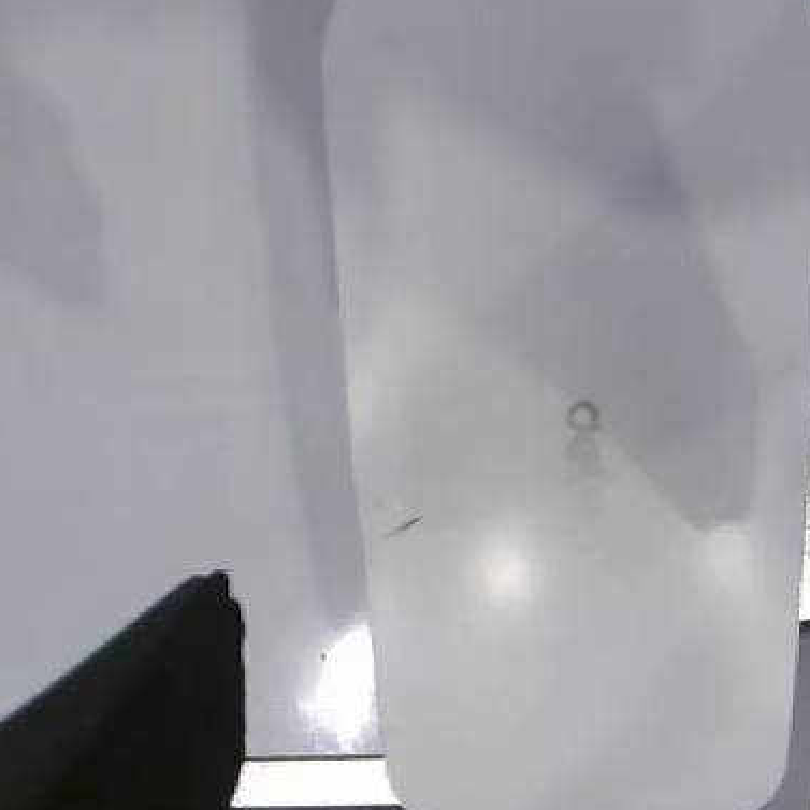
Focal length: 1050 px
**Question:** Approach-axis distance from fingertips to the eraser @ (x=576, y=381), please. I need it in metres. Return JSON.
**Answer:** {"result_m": 0.03}

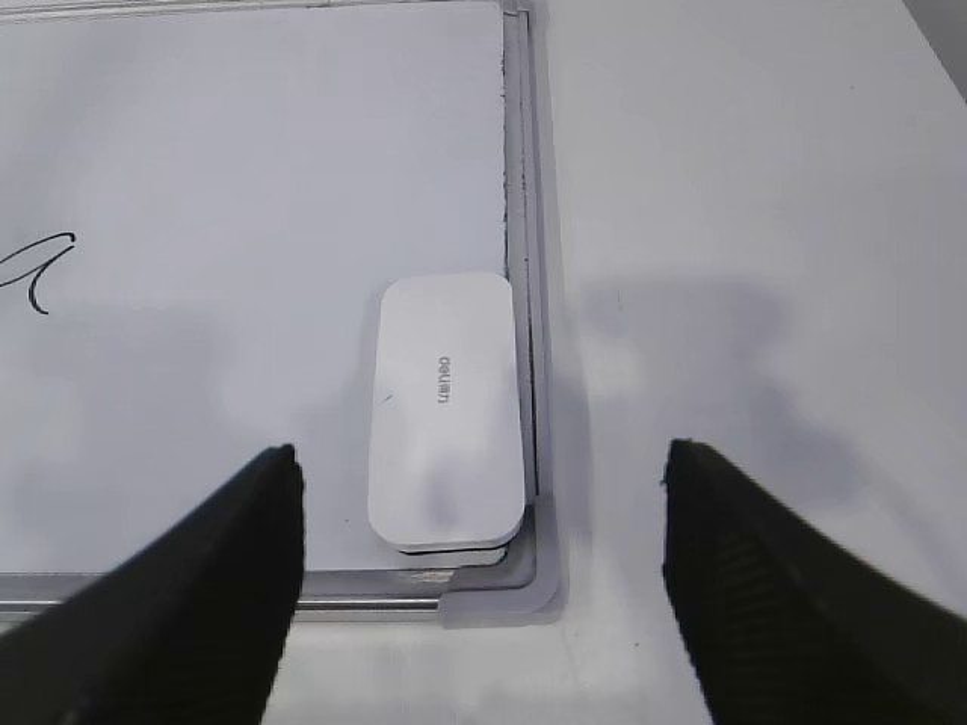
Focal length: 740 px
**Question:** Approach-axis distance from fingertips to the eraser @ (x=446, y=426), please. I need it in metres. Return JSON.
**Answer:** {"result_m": 0.16}

